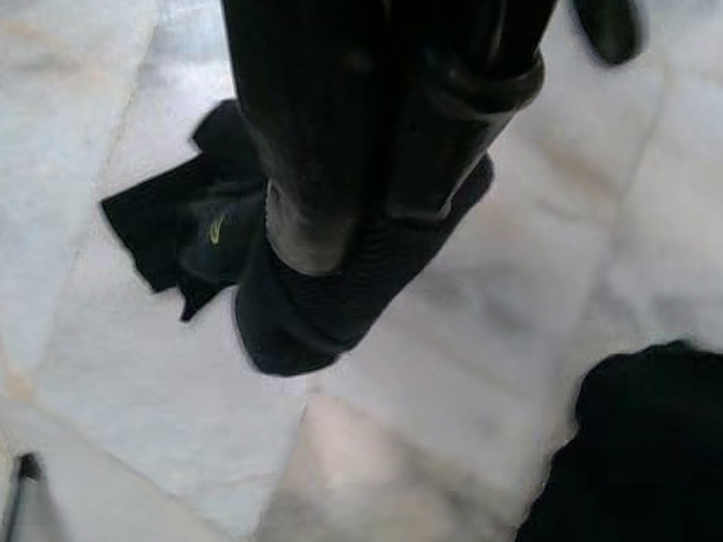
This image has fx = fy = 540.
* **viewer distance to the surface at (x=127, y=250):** 62.7 centimeters
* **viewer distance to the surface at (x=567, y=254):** 66.2 centimeters
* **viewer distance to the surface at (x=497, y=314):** 65.8 centimeters
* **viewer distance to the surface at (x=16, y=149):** 61.3 centimeters
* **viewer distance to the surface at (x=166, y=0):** 61.5 centimeters
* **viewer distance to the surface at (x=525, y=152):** 65.2 centimeters
